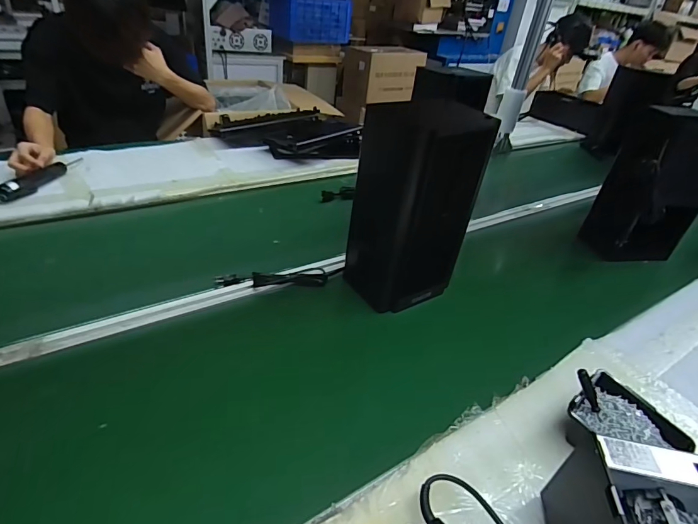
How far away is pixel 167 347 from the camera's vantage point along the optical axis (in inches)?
30.11

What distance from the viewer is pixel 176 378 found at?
766 mm

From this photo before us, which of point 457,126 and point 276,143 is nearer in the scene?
point 457,126

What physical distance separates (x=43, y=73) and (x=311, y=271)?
110.4cm

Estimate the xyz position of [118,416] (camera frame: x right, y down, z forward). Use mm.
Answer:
(-386, 259, 704)

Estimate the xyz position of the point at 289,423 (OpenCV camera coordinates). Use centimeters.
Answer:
(-11.4, 30.7, 79.8)

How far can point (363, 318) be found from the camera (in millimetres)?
816

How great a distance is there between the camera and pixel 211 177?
1196mm

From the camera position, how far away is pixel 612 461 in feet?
1.34

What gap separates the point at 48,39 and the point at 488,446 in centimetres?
152.8

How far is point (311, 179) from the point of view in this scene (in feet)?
4.21

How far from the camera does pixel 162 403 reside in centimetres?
74.8

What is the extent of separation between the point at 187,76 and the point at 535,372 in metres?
1.46

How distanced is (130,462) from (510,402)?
62.5 cm

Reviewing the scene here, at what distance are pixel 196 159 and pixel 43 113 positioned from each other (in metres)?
0.47

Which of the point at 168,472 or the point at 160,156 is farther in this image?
the point at 160,156

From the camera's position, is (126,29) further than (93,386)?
Yes

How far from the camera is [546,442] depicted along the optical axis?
0.58 metres

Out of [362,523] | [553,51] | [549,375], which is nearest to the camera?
[362,523]

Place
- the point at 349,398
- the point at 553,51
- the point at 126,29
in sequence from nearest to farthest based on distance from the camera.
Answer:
the point at 349,398 → the point at 126,29 → the point at 553,51

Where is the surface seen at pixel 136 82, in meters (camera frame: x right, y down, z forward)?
(-0.753, -0.637, 1.490)

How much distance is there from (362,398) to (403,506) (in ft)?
0.99

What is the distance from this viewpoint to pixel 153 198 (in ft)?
3.45
